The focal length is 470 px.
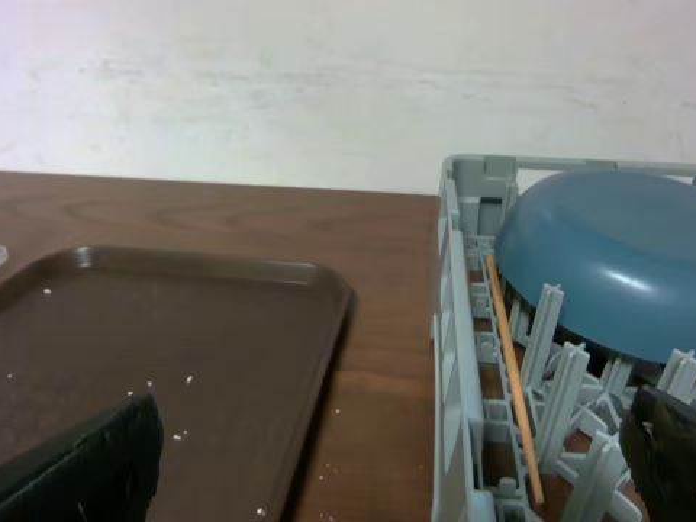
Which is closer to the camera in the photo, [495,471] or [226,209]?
[495,471]

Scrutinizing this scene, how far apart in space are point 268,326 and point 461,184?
0.23 m

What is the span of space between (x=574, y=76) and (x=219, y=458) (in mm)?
520

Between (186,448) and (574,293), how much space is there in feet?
0.82

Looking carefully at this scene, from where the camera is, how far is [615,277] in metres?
0.26

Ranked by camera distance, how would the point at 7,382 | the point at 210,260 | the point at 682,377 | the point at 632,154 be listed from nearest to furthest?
the point at 682,377 → the point at 7,382 → the point at 210,260 → the point at 632,154

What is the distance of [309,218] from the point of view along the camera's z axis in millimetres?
567

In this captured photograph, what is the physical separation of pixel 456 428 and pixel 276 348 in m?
0.20

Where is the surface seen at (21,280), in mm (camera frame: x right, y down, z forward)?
(-290, 17, 440)

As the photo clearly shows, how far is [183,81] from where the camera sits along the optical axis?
60.5 centimetres

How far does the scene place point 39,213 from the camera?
0.59 m

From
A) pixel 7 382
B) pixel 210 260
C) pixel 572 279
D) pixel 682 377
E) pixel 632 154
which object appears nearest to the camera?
pixel 682 377

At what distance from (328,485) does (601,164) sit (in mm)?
371

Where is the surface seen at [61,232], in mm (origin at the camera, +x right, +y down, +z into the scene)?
(-316, -31, 545)

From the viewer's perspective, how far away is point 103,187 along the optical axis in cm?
65.8

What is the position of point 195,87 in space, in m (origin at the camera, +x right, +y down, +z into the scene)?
(-0.191, -0.218, 0.606)

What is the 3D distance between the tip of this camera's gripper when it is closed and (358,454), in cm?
20.6

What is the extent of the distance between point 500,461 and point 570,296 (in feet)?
0.35

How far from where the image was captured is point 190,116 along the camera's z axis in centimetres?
62.7

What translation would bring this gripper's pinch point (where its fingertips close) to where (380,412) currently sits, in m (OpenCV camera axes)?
(0.015, 0.066, 0.216)

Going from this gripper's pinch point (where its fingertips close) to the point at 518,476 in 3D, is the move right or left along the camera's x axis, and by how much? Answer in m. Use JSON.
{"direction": "right", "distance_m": 0.084}

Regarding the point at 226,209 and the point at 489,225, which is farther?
the point at 226,209

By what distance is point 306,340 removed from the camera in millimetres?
370

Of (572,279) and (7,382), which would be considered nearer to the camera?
(572,279)

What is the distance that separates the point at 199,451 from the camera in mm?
286

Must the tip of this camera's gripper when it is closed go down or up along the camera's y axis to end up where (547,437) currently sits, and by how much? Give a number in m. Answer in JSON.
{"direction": "down", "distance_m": 0.061}

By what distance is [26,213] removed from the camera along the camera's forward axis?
588 millimetres
